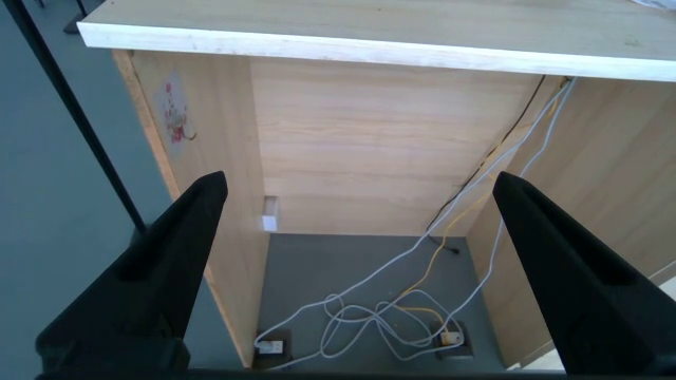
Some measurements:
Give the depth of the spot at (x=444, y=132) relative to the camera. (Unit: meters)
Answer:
0.978 m
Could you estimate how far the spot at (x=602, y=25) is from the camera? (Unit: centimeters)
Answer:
31.1 cm
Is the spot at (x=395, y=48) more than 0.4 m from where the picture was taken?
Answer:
No
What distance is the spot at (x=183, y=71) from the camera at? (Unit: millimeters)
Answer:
388 mm
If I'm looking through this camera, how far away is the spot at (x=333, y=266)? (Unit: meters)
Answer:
1.235 m
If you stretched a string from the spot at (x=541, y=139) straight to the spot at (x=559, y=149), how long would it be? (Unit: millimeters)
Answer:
67 mm
